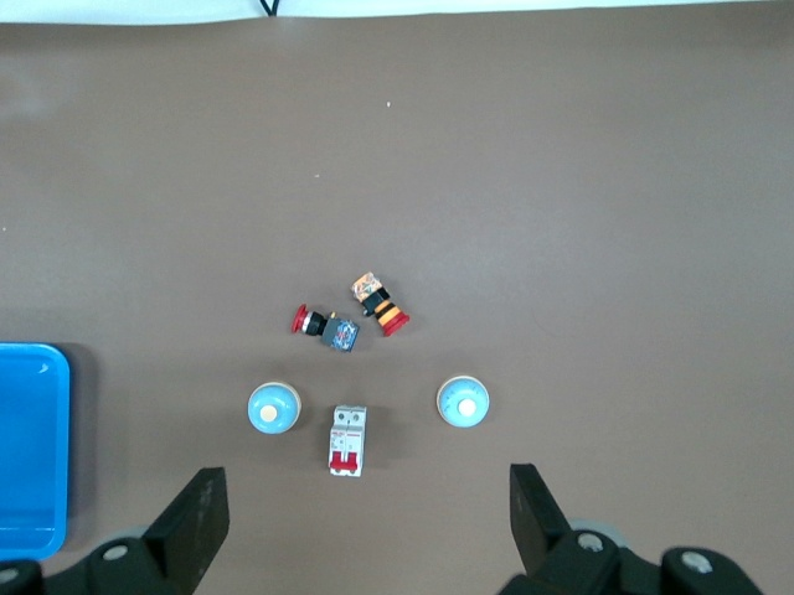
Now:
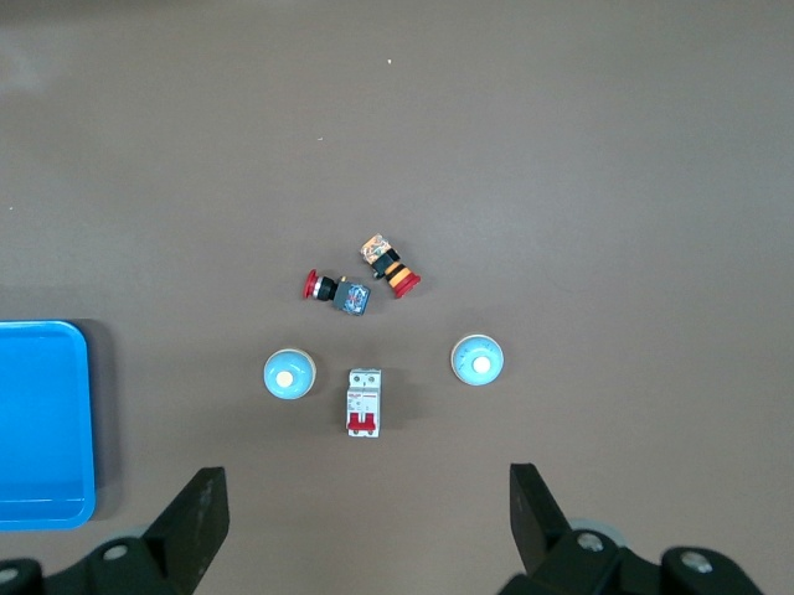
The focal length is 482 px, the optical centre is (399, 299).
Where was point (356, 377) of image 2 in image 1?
[341, 414]
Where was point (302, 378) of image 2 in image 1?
[286, 413]
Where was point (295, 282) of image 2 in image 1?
[285, 315]
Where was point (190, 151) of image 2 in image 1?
[187, 182]
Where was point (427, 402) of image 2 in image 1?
[411, 442]
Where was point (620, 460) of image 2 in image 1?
[604, 509]
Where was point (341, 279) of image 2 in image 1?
[331, 315]
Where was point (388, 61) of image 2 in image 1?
[388, 104]
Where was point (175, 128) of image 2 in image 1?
[174, 158]
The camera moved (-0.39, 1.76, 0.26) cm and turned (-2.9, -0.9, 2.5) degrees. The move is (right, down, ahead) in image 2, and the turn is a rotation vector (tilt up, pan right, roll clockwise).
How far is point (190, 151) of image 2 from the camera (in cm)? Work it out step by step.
Match in image 1: (187, 182)
Lens distortion: small
Without the rotation = (187, 182) rotated by (2.9, 0.9, -2.5) degrees = (188, 166)
Parallax in y = 166 - 151 = 15 px
Pixels from centre = 166 - 299 = -133 px
Depth = (focal length * move down - pixels from centre * move ahead) / parallax = (482 * 1.76 - (-133) * 0.26) / 15 = (848.32 - (-34.58)) / 15 = 882.9 / 15 = 58.9 cm
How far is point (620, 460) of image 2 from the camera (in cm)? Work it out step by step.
Match in image 1: (604, 509)
Lens distortion: small
Without the rotation = (604, 509) rotated by (2.9, 0.9, -2.5) degrees = (617, 473)
Parallax in y = 473 - 460 = 13 px
Pixels from centre = 473 - 299 = 174 px
Depth = (focal length * move down - pixels from centre * move ahead) / parallax = (482 * 1.76 - 174 * 0.26) / 13 = (848.32 - 45.24) / 13 = 803.08 / 13 = 61.8 cm
